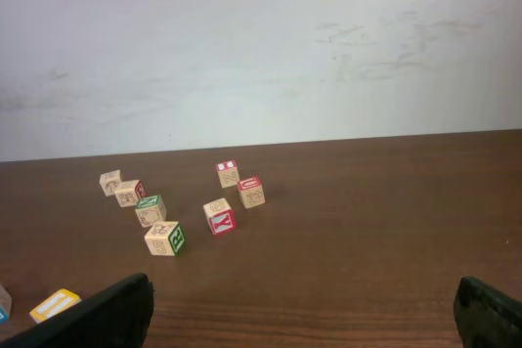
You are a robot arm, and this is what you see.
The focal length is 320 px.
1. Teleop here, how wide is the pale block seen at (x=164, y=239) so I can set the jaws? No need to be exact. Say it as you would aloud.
Forty-three millimetres.
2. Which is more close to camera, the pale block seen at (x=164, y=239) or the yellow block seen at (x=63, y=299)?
The yellow block.
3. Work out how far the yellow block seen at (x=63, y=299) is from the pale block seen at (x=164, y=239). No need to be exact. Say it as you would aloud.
One hundred four millimetres.
